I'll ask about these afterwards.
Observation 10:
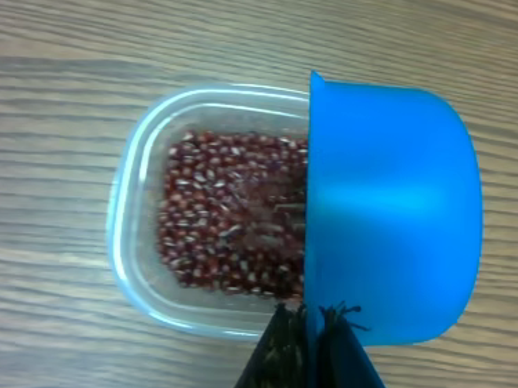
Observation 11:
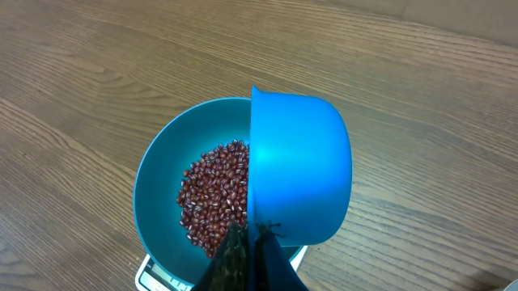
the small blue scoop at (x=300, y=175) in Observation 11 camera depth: 9.8 cm
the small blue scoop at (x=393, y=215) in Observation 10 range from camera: 9.7 cm
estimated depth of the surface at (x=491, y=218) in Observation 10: 29.5 cm
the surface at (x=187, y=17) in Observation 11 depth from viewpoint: 45.4 cm
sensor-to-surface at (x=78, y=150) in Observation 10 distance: 28.1 cm
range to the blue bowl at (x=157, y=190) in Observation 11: 26.4 cm
